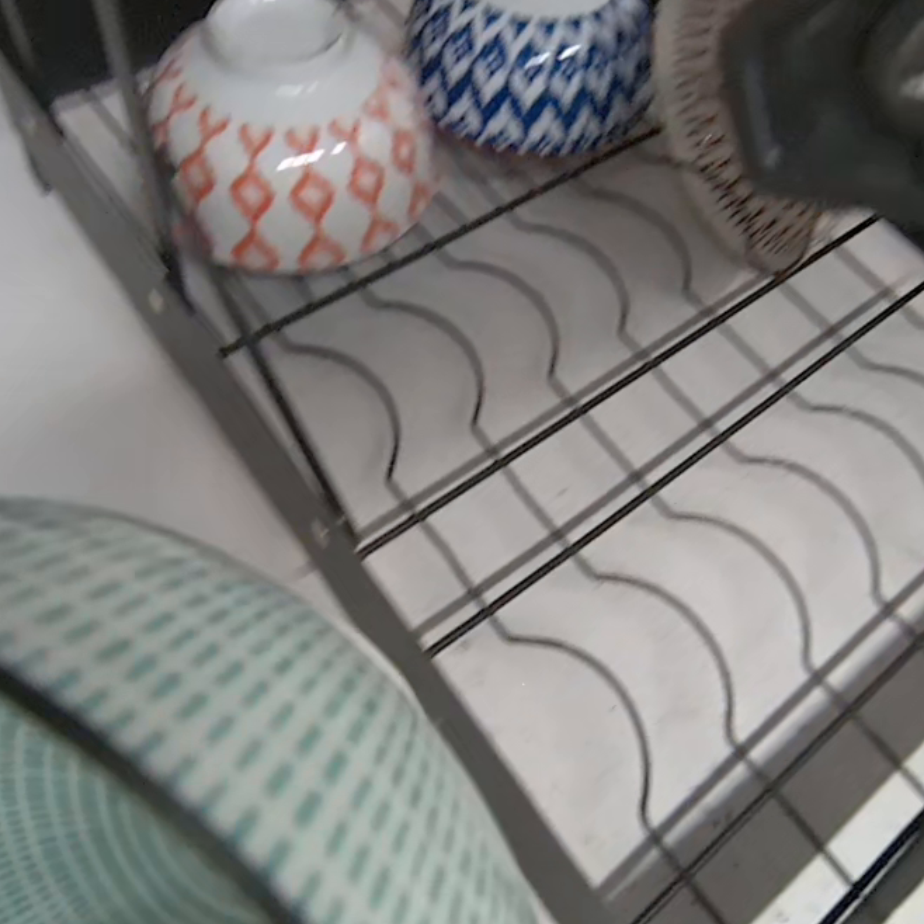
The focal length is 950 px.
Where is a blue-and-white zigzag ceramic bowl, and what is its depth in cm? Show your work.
Position in the image: (534, 10)
Edges: (407, 27), (650, 27)
Apparent size = 650 - 407 = 243 px
True size ≈ 10.0 cm
Distance = focal length × true size / apparent size = 950 × 10.0 / 243 = 39.1 cm
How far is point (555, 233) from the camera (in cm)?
40.1
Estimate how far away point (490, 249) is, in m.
0.394
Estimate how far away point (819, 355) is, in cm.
36.6
